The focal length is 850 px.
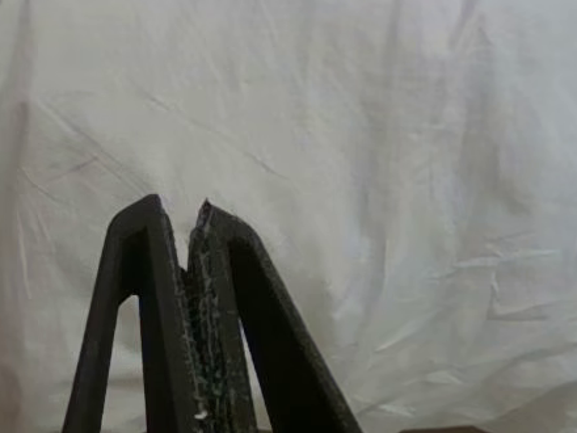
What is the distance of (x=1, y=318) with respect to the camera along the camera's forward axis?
2.122 ft

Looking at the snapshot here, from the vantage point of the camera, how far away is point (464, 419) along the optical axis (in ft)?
2.294

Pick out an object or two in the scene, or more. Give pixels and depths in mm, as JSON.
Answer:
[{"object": "duvet", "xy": [397, 122], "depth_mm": 647}]

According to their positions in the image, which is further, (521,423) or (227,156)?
(521,423)

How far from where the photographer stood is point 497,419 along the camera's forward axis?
2.291 feet

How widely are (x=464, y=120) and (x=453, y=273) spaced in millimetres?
112

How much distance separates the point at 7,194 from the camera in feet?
2.071

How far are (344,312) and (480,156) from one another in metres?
0.149

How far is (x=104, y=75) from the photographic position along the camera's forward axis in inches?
24.49

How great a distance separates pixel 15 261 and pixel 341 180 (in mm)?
256

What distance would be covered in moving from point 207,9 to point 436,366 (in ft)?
1.053

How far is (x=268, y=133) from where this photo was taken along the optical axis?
0.635 meters

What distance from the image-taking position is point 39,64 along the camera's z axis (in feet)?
2.030

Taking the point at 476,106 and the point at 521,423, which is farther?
the point at 521,423

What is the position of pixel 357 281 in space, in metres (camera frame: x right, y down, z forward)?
(0.048, 0.049, 0.650)

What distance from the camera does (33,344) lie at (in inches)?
25.04

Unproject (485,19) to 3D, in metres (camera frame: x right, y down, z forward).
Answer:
(0.137, -0.140, 0.654)
